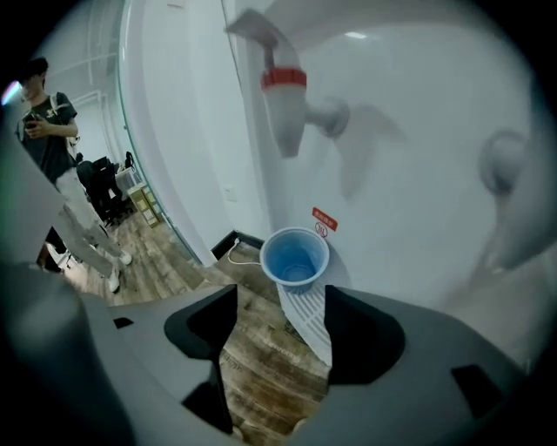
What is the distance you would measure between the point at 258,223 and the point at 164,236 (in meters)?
1.05

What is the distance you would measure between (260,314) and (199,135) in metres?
0.86

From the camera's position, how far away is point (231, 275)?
66.7 cm

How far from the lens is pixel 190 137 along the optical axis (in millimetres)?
459

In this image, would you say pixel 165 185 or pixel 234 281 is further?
pixel 234 281

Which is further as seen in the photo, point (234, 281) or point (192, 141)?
point (234, 281)

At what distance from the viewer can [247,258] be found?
0.75m

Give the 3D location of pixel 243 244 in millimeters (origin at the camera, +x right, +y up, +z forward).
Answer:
(-240, -144, 836)

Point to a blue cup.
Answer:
(296, 257)

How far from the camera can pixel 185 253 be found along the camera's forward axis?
82.2 cm

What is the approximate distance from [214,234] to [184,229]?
180 millimetres

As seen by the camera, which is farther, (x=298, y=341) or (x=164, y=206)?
(x=164, y=206)

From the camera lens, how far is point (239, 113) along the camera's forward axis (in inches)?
14.00

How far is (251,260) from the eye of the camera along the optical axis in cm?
73.1

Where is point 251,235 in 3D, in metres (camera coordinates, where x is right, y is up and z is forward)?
(-0.175, -0.081, 0.787)

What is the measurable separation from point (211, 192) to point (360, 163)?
716 mm

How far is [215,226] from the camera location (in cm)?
71.4

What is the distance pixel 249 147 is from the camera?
0.42 metres
